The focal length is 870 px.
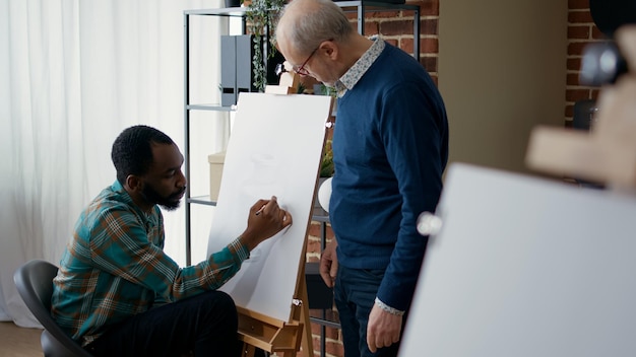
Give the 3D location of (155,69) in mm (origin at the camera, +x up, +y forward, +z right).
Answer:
(581, 4621, -862)

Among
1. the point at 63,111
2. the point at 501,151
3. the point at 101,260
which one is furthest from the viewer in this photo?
the point at 63,111

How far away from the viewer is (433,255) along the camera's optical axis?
99 centimetres

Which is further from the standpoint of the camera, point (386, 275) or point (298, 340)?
point (298, 340)

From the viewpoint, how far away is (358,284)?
6.86 feet

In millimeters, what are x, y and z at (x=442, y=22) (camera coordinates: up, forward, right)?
(562, 3131, 448)

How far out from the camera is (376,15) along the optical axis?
10.6 feet

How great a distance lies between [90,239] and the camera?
7.97 ft

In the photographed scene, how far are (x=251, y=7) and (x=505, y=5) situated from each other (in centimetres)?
103

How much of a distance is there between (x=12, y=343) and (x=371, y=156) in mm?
2753

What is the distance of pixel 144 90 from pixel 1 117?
735 mm

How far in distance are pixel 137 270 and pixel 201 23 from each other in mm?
2499

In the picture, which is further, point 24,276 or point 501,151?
point 501,151

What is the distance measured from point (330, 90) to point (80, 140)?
6.50 feet

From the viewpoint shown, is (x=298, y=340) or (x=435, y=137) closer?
(x=435, y=137)

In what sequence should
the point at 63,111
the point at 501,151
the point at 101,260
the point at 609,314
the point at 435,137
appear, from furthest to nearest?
1. the point at 63,111
2. the point at 501,151
3. the point at 101,260
4. the point at 435,137
5. the point at 609,314

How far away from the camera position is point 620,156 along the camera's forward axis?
605 millimetres

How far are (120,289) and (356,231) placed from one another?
0.80 meters

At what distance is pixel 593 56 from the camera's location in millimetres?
775

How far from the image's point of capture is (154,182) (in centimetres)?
254

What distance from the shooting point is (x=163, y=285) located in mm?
2461

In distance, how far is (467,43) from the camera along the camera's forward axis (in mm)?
3277

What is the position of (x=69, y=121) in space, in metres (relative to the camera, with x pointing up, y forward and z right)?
(0.29, 4.45, -1.27)
